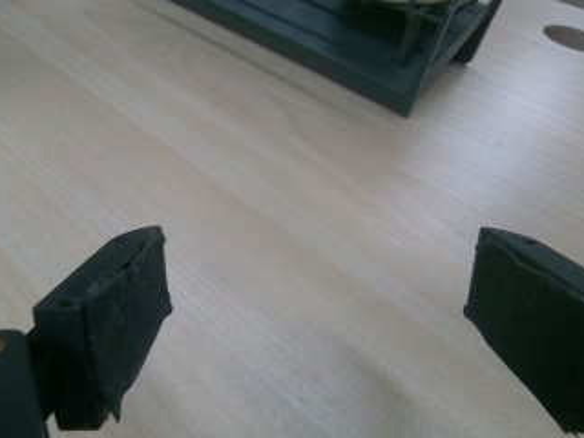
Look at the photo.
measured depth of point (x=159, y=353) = 12.4 cm
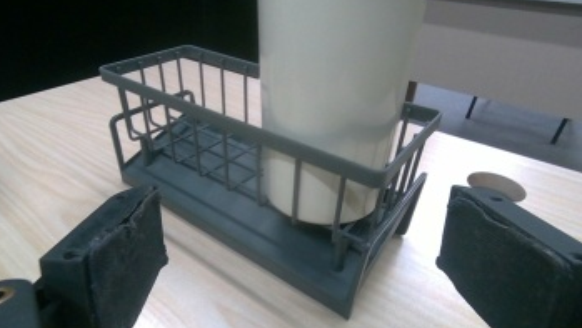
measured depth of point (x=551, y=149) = 192.0 cm
